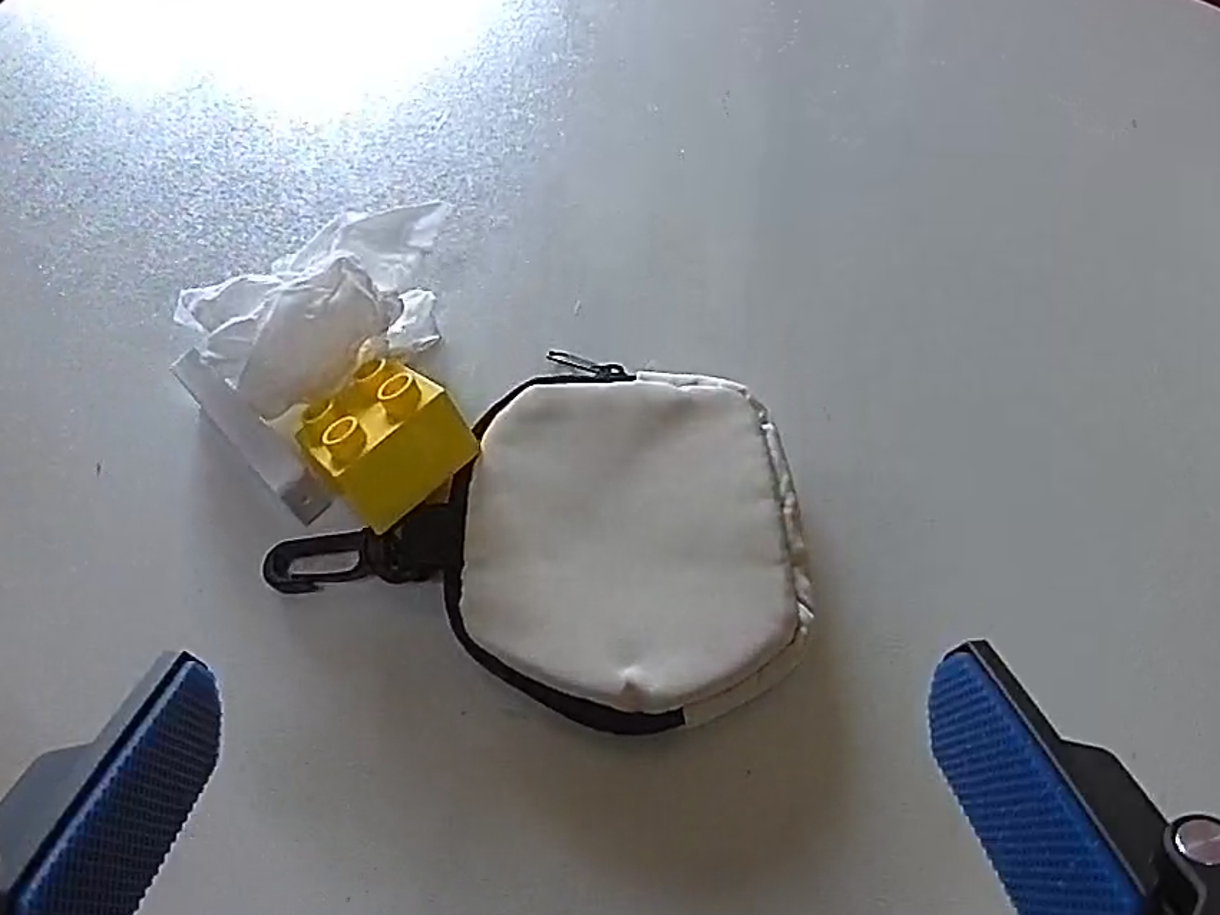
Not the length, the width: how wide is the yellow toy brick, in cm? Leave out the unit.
3.2
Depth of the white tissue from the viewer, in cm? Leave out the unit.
20.6
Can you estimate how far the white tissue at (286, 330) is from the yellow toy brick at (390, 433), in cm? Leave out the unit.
4.2
